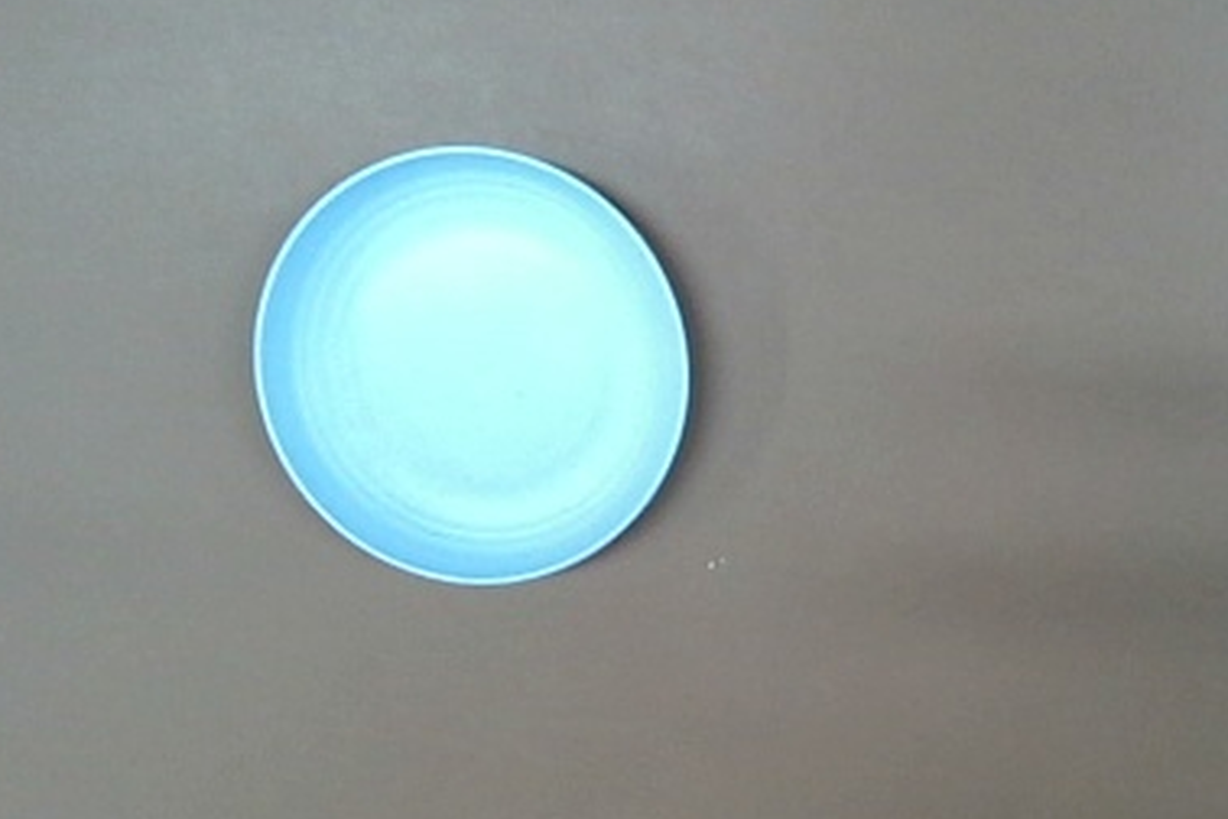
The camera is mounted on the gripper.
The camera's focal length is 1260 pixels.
> Quick one: depth of the blue plate seen at (472, 368), in m? Leave out the unit.
0.587
> Tell me if the blue plate seen at (472, 368) is wider than 0.08 metres.
Yes.
